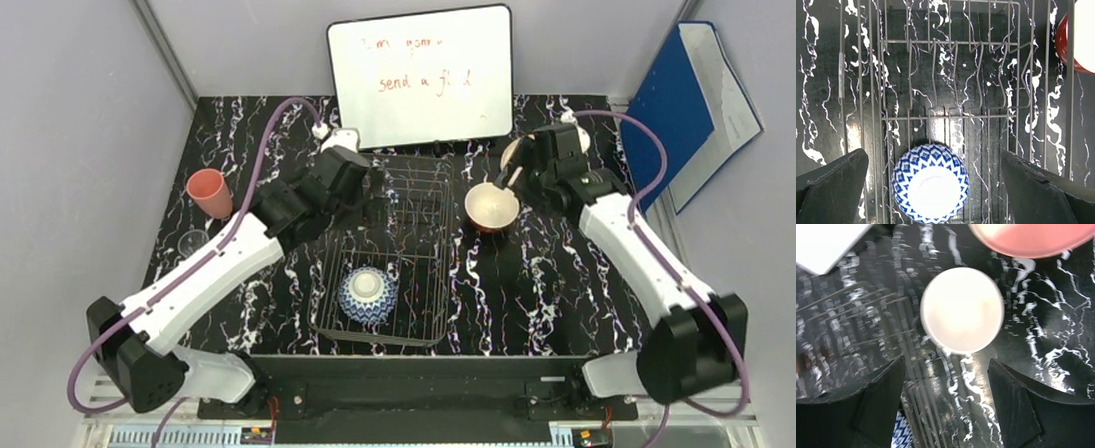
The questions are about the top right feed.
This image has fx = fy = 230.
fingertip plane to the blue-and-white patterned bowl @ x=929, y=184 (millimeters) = 48
